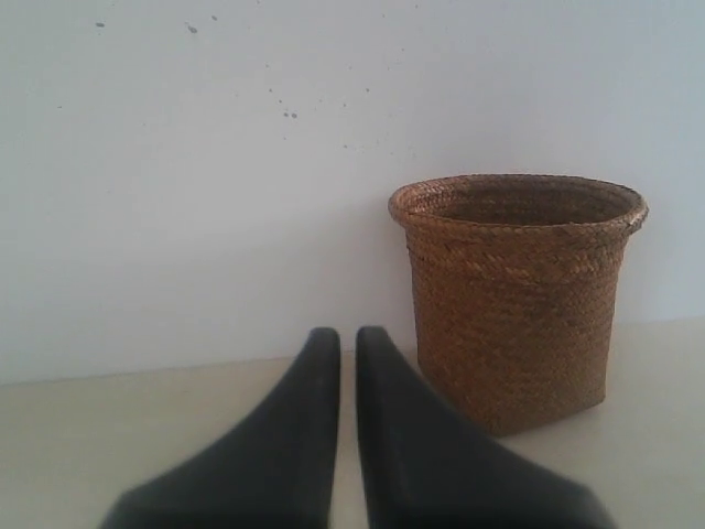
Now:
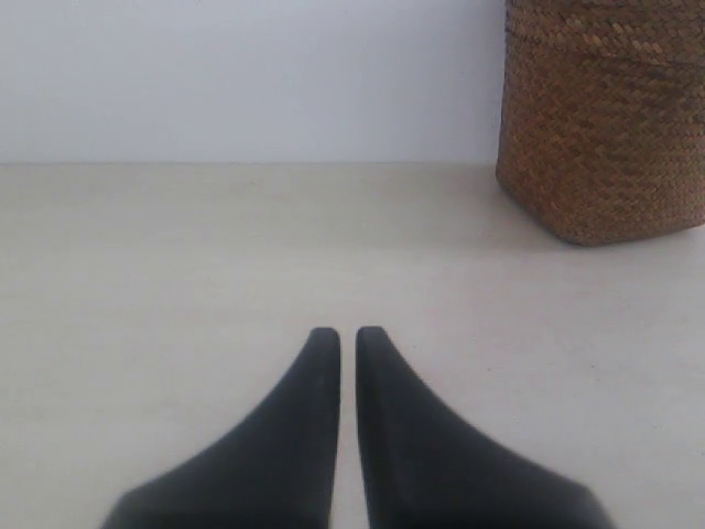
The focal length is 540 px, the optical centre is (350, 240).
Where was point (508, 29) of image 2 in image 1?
[409, 247]
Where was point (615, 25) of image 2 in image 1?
[489, 256]
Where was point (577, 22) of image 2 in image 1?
[460, 253]
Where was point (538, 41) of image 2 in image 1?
[432, 263]
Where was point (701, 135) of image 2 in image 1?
[577, 334]
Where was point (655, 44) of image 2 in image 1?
[523, 270]
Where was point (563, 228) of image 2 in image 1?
[480, 421]
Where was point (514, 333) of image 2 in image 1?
out of view
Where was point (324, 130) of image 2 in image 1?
[256, 332]
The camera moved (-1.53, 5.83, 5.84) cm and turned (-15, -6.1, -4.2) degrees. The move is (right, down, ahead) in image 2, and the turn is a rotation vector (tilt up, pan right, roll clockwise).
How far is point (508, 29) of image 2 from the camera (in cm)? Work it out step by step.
Same point in image 1: (409, 247)
Lens distortion: small
Corrected for the turn = (409, 247) rotated by (15, 6.1, 4.2) degrees = (476, 108)
Parallax in y = 108 - 29 = 79 px
Pixels from centre = 108 - 240 = -132 px
Depth = (focal length · move down - pixels from centre · move ahead) / parallax = (540 · 5.83 - (-132) · 5.84) / 79 = (3148.2 - (-770.88)) / 79 = 3919.08 / 79 = 49.6 cm
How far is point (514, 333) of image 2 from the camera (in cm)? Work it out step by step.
Same point in image 1: out of view, so can't triangulate
Depth ≈ 41.1 cm
